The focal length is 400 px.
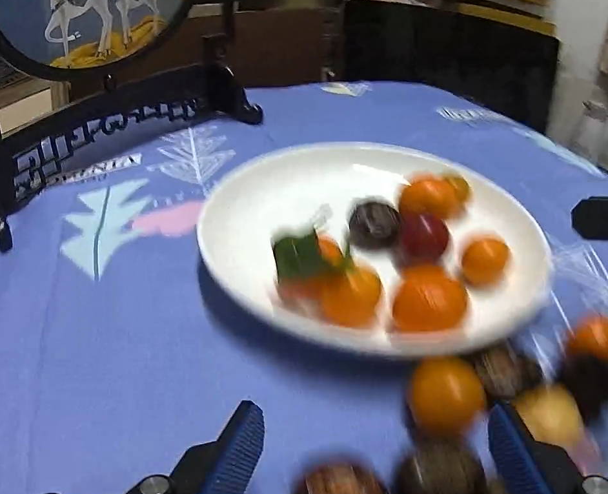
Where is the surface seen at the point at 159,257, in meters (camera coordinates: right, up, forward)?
(-0.115, -0.005, 0.300)

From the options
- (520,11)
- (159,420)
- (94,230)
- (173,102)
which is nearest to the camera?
(159,420)

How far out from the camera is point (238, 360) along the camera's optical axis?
21.8 centimetres

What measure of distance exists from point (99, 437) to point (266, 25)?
4.134 feet

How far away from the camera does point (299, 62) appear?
48.66 inches

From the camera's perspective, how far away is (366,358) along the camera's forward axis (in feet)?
0.712

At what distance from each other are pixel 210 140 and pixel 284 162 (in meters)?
0.198

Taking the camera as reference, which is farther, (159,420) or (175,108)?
(175,108)

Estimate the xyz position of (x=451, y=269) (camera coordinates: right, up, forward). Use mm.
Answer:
(108, -15, 277)

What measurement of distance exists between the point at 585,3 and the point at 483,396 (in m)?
1.887

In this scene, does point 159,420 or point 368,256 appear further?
point 368,256

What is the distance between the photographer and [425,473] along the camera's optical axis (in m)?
0.136

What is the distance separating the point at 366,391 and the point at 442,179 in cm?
20.3

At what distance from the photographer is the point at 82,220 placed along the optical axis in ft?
1.160

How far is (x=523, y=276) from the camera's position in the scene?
247 mm

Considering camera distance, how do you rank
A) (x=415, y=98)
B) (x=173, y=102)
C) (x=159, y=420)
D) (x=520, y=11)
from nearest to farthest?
(x=159, y=420) < (x=173, y=102) < (x=415, y=98) < (x=520, y=11)

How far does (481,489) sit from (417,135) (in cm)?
47.3

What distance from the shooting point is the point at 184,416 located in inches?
7.39

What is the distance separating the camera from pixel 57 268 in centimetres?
29.5

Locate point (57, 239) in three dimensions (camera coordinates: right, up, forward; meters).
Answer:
(-0.239, 0.016, 0.329)

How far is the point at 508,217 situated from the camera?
30.3 centimetres

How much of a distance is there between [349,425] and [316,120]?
477 millimetres

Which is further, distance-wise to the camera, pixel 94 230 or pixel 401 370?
pixel 94 230
